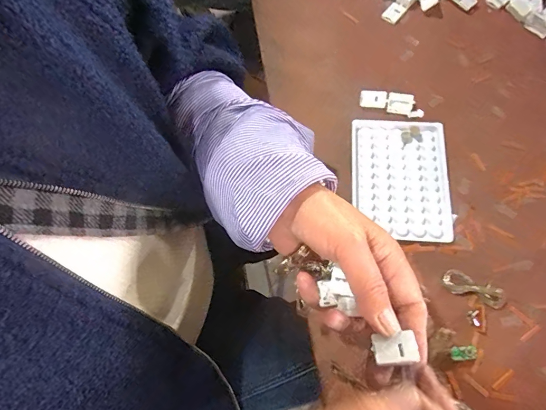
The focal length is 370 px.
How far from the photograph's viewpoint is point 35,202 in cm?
22.7

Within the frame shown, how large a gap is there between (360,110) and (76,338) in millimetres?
335

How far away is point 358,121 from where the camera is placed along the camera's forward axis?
395 mm

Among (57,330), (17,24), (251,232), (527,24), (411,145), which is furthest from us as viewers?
(527,24)

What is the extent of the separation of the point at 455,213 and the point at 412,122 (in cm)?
10.7

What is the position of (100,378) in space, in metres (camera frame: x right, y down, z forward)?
(-0.113, 0.113, 0.241)

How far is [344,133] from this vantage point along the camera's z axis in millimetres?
399

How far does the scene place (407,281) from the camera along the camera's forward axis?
26.0 centimetres

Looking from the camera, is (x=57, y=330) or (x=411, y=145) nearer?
(x=57, y=330)

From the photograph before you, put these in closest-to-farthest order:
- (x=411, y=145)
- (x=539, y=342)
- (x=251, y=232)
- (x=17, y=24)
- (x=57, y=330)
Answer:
(x=17, y=24) < (x=57, y=330) < (x=251, y=232) < (x=539, y=342) < (x=411, y=145)

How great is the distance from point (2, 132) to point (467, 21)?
496 millimetres

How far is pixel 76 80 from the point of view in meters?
0.223

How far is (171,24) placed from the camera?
1.013 ft

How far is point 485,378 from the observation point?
0.310 m

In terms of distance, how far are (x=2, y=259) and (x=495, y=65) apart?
49.5 centimetres

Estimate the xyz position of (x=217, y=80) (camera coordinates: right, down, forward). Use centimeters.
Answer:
(-5.3, -11.9, 35.1)

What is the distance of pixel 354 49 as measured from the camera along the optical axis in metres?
0.437

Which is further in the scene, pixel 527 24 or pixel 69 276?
pixel 527 24

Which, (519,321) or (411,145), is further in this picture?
(411,145)

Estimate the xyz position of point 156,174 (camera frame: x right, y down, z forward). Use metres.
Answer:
(-0.091, -0.024, 0.288)

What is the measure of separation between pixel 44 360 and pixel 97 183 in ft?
0.372

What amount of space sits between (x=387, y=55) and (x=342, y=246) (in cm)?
29.0

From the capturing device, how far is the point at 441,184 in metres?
0.369
